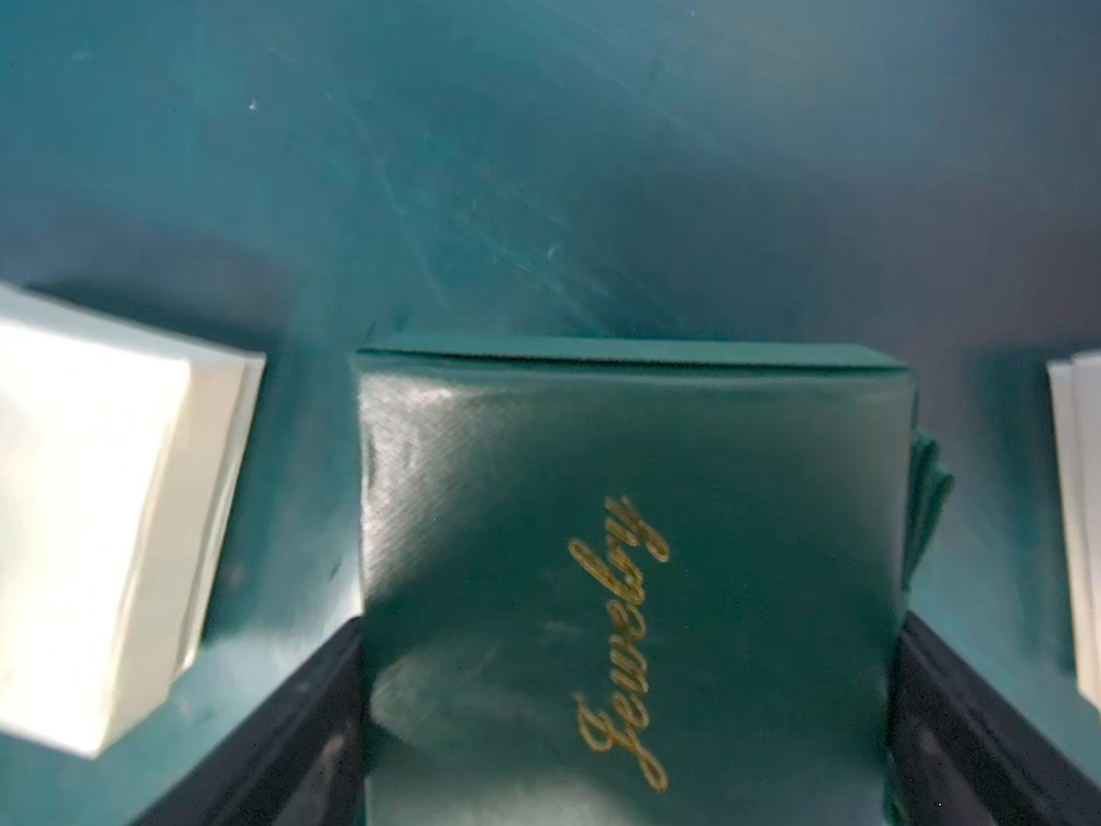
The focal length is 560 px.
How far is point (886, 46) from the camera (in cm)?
15.7
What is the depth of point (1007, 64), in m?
0.156
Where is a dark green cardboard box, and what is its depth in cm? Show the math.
Location: (646, 520)
Opposite edges: (366, 599), (903, 599)
Size in pixels = 903 - 366 = 537 px
Actual size ≈ 7.9 cm
Depth = focal length * actual size / size in pixels = 560 * 7.9 / 537 = 8.2 cm
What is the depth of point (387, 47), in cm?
16.2
